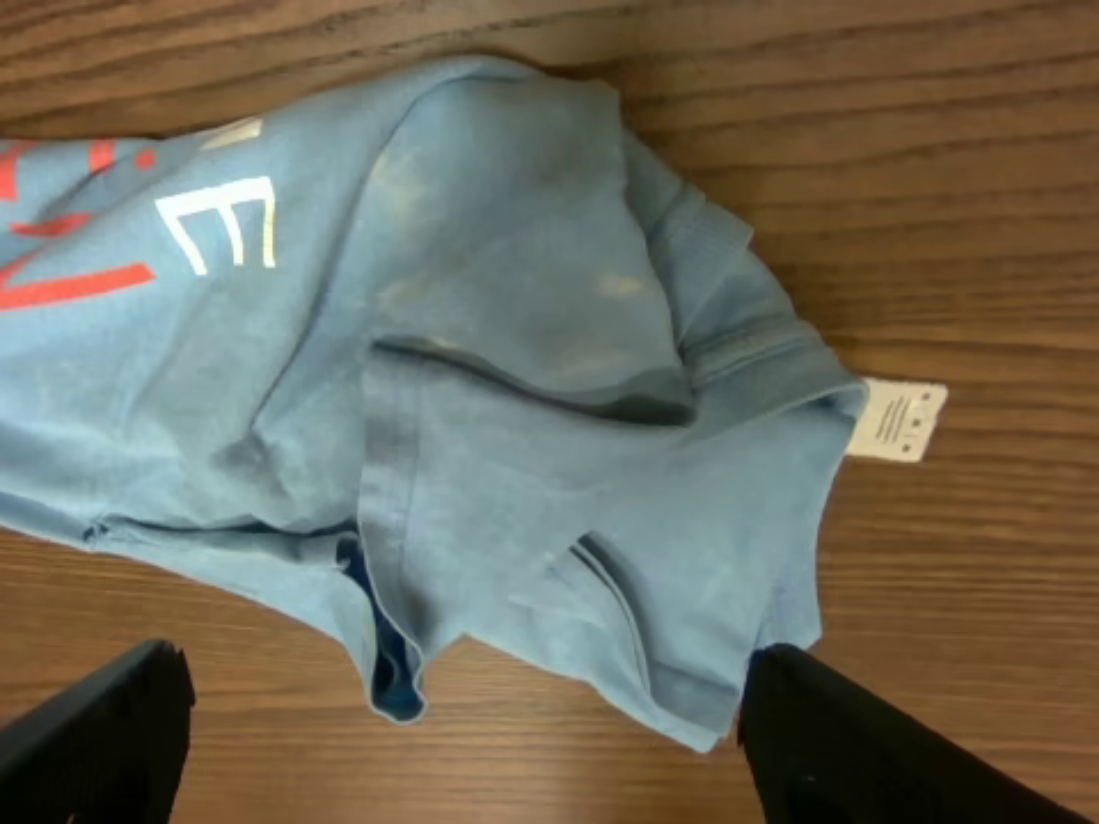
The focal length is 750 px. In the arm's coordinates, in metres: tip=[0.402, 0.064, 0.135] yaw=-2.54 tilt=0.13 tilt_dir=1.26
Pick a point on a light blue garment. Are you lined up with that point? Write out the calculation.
Light blue garment: pixel (351, 353)
Going straight down, the gripper lands at: (512, 331)
Error right in the picture: about -0.046 m
Error up in the picture: about -0.012 m
Picture right, in the arm's axes = (cos(yaw), sin(yaw)) = (cos(-2.54), sin(-2.54)) = (-0.824, -0.566)
Picture up, in the arm's axes = (-sin(yaw), cos(yaw)) = (0.566, -0.824)
Move = error right * picture right + error up * picture up = -0.046 * (-0.824, -0.566) + (-0.012) * (0.566, -0.824) = (0.031, 0.036) m
Goal = tip + move = (0.402, 0.064) + (0.031, 0.036) = (0.433, 0.100) m
Distance to move = sqrt(0.031^2 + 0.036^2) = 0.048 m
Lined up (within 0.02 m)? 0.048 >= 0.02, so no
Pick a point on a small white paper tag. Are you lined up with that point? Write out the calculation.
Small white paper tag: pixel (900, 413)
Going straight down, the gripper lands at: (512, 331)
Error right in the picture: about 0.116 m
Error up in the picture: about -0.031 m
Picture right, in the arm's axes = (cos(yaw), sin(yaw)) = (cos(-2.54), sin(-2.54)) = (-0.824, -0.566)
Picture up, in the arm's axes = (-sin(yaw), cos(yaw)) = (0.566, -0.824)
Move = error right * picture right + error up * picture up = 0.116 * (-0.824, -0.566) + (-0.031) * (0.566, -0.824) = (-0.113, -0.040) m
Goal = tip + move = (0.402, 0.064) + (-0.113, -0.040) = (0.289, 0.024) m
Distance to move = sqrt((-0.113)^2 + (-0.040)^2) = 0.120 m
Lined up (within 0.02 m)? 0.120 >= 0.02, so no
